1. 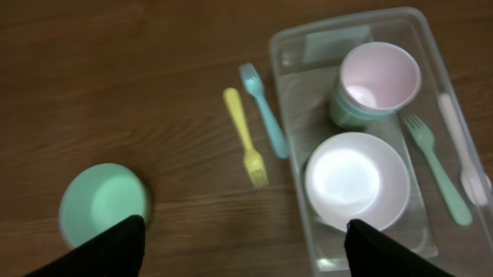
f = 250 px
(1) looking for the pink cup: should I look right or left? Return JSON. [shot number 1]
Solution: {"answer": "right"}
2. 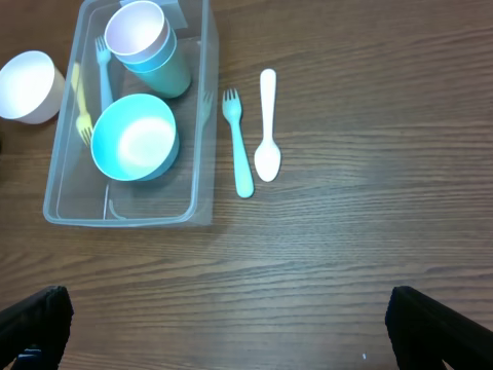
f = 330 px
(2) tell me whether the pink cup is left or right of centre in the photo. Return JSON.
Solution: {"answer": "left"}
